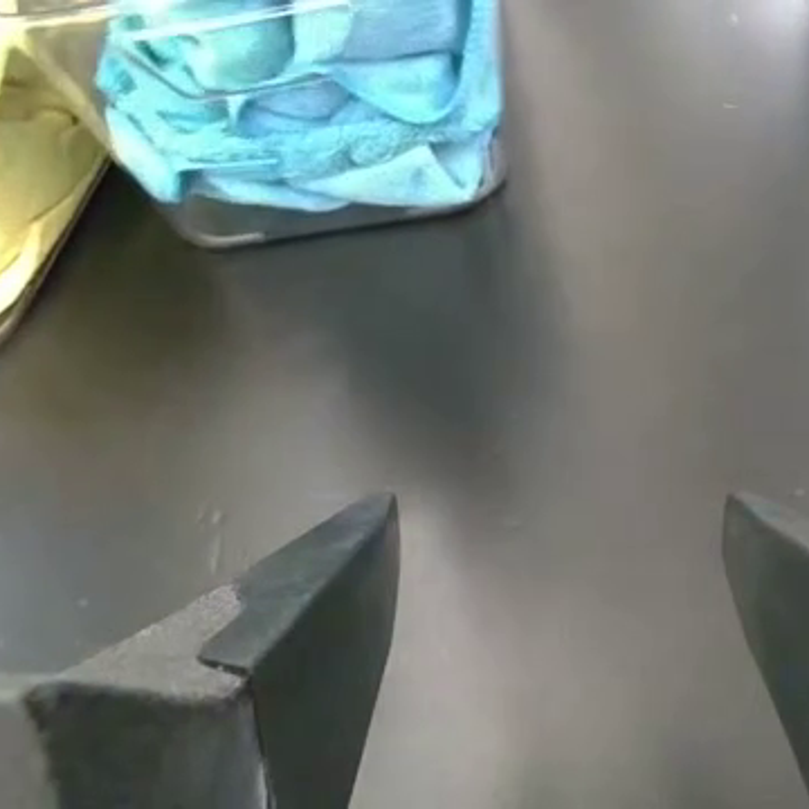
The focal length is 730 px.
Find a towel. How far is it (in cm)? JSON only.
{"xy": [365, 126], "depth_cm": 25.0}
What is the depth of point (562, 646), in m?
0.19
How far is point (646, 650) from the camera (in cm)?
18.9
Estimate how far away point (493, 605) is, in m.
0.20
